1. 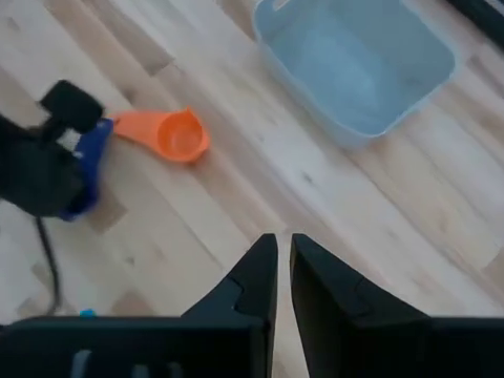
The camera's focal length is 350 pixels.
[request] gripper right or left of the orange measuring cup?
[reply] right
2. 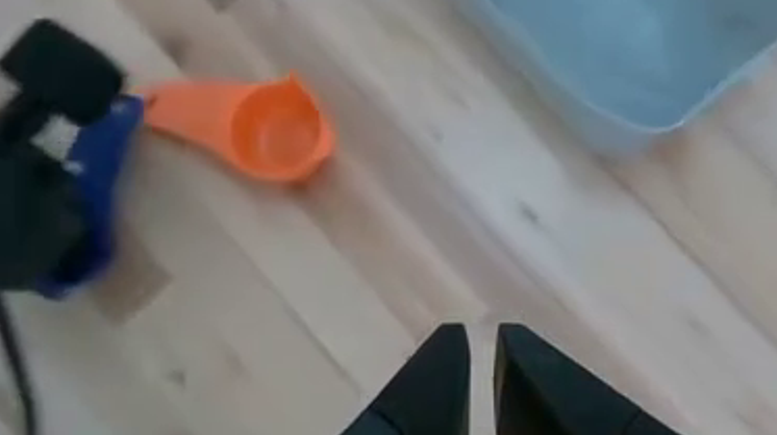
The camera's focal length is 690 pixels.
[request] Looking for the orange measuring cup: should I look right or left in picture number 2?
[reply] left
